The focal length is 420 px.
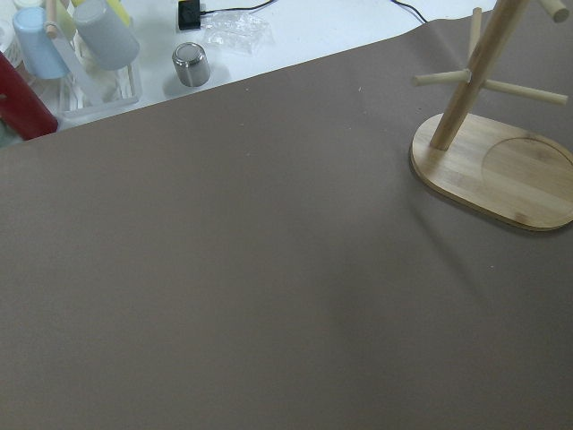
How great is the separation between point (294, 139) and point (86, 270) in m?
0.307

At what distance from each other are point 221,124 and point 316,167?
14.8 cm

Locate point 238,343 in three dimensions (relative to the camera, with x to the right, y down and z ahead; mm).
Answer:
(-52, 136, 451)

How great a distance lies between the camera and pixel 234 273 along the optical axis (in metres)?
0.485

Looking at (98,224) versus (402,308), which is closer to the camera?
(402,308)

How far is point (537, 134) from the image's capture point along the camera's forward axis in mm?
544

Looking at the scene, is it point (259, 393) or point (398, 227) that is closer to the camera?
point (259, 393)

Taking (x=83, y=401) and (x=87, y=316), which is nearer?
(x=83, y=401)

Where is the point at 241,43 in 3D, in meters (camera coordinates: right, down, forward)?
(-0.085, -0.324, 0.776)

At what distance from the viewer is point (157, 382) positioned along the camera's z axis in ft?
1.430

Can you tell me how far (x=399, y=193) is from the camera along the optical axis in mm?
523

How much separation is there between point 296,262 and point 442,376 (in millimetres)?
196

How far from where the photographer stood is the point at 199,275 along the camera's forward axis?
1.591 feet

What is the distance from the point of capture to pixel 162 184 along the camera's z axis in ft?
1.771

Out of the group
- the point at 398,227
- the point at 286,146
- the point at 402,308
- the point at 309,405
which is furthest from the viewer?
the point at 286,146

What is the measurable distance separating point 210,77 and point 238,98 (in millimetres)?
180

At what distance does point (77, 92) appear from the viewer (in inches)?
28.39

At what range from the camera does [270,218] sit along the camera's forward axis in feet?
1.686

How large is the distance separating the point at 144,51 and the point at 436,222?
607 millimetres

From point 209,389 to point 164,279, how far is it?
133 mm

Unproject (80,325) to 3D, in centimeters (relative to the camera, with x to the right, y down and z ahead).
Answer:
(-23.1, 12.1, 46.4)

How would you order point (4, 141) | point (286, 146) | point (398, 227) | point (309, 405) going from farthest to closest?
point (4, 141), point (286, 146), point (398, 227), point (309, 405)

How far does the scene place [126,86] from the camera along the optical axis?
734mm
